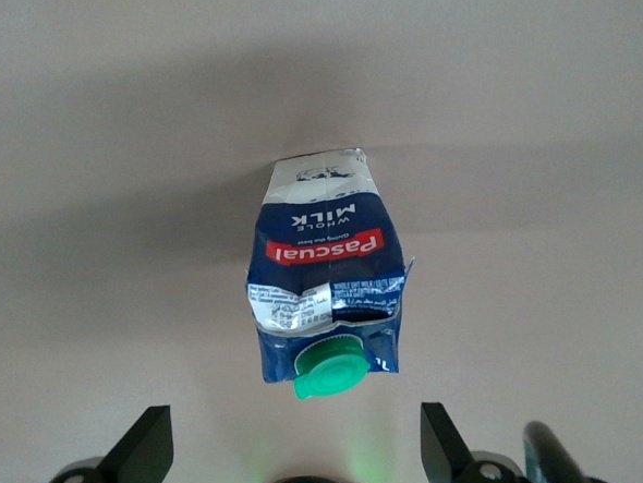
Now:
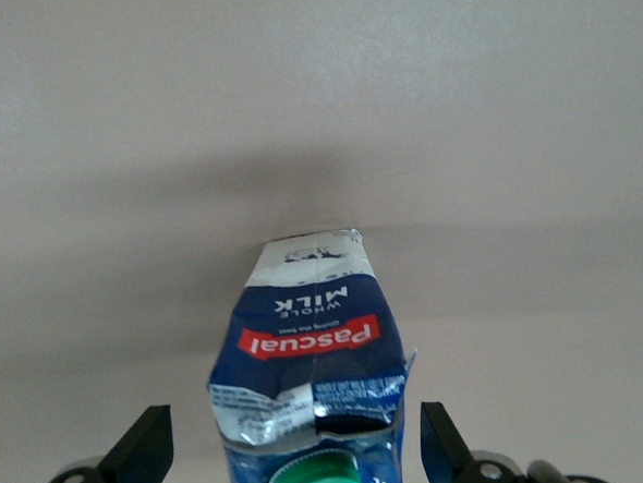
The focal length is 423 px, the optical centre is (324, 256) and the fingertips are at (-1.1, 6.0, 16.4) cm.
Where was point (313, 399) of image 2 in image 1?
[331, 295]
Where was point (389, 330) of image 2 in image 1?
[392, 241]
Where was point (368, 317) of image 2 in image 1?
[374, 231]
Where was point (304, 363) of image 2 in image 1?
[321, 268]
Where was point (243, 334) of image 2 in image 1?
[268, 244]
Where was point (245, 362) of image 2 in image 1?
[273, 267]
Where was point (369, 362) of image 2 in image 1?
[376, 266]
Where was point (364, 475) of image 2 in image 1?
[368, 355]
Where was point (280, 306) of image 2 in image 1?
[296, 221]
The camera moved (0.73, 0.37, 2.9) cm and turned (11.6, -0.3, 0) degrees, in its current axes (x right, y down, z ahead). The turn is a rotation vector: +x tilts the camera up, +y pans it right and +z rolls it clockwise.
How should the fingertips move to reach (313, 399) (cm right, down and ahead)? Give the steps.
Same point in image 1: (331, 295)
Lens distortion: small
Without the rotation = (331, 295) rotated by (-11.6, 0.3, 0) degrees = (334, 384)
Parallax in x = 334 - 313 = 21 px
Pixels from centre = 334 - 324 = 10 px
Depth = (focal length * move right - pixels from centre * move ahead) / parallax = (423 * 0.73 - 10 * 2.9) / 21 = (308.79 - 29) / 21 = 279.79 / 21 = 13.3 cm
Right of the camera = (x - centre x) * depth / focal length = (313 - 324) * 13.3 / 423 = -0.3 cm
Down from the camera = (y - centre y) * depth / focal length = (399 - 256) * 13.3 / 423 = 4.5 cm
Offset = (right, down, depth) - fingertips = (-0.3, 4.5, 13.3) - (-1.1, 6.0, 16.4) = (0.8, -1.5, -3.1) cm
Between the fingers? maybe
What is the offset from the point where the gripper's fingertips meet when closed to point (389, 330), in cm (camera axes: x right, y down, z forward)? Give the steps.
Same point in image 1: (392, 241)
Lens distortion: small
Without the rotation = (392, 241) rotated by (-11.6, 0.3, 0) degrees = (395, 327)
Parallax in x = 395 - 389 = 6 px, too small to triangulate
Estimated depth ≈ 16.6 cm
Right of the camera = (x - centre x) * depth / focal length = (389 - 324) * 16.6 / 423 = 2.6 cm
Down from the camera = (y - centre y) * depth / focal length = (330 - 256) * 16.6 / 423 = 2.9 cm
Offset = (right, down, depth) - fingertips = (2.6, 2.9, 16.6) - (-1.1, 6.0, 16.4) = (3.7, -3.1, 0.2) cm
Between the fingers? no
